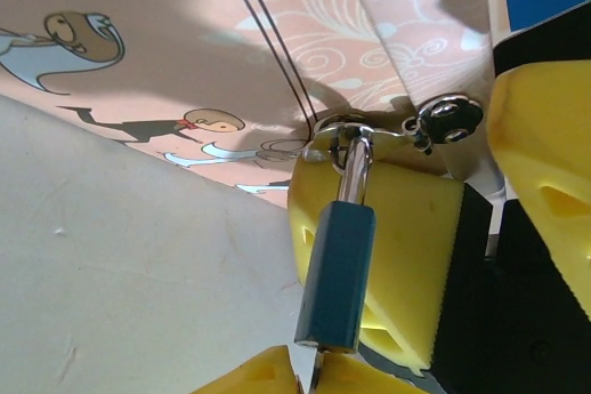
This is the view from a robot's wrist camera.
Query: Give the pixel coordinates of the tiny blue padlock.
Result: (336,272)
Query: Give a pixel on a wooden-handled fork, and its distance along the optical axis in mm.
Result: I can't spot any wooden-handled fork.
